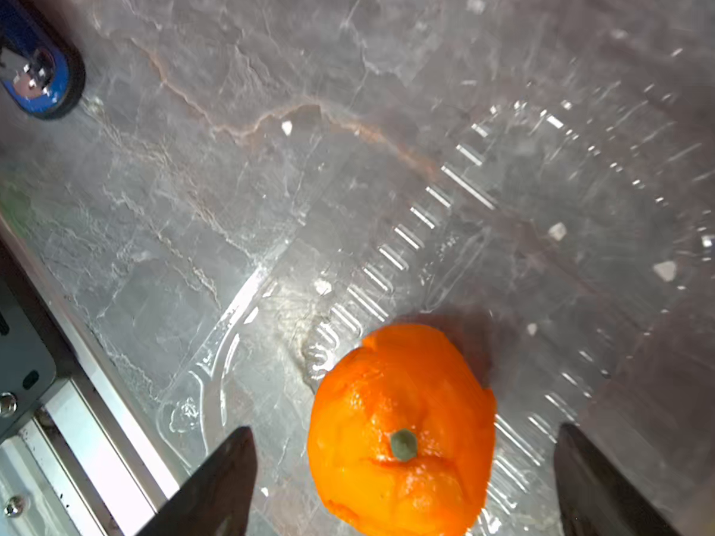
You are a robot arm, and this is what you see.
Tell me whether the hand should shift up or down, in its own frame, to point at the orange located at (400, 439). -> down
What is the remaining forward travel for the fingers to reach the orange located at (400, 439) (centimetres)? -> 2.4 cm
